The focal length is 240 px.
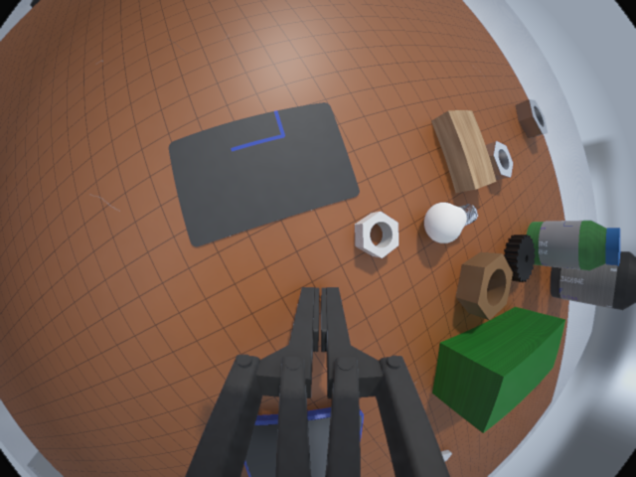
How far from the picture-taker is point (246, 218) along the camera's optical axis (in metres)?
0.104

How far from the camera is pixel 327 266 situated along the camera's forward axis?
4.50 inches

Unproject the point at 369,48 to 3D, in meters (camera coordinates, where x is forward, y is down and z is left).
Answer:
(0.119, -0.126, -0.034)

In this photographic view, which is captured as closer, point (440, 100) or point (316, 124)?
point (316, 124)

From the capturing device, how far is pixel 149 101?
0.090 meters

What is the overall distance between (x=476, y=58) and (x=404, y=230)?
0.679 ft

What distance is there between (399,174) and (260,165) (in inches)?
2.95

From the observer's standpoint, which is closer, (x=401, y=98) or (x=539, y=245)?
(x=401, y=98)

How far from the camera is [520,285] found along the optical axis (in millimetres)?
159

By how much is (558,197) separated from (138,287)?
41.7 cm

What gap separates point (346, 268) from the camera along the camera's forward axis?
0.117m

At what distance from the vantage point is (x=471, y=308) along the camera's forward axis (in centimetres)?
12.9

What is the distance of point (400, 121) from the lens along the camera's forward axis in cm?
12.4

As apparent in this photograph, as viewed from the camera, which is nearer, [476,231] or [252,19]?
[252,19]

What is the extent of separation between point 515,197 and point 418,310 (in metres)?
0.140

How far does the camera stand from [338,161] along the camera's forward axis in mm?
114

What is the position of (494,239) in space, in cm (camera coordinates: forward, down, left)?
(14.6, 0.1, -13.4)
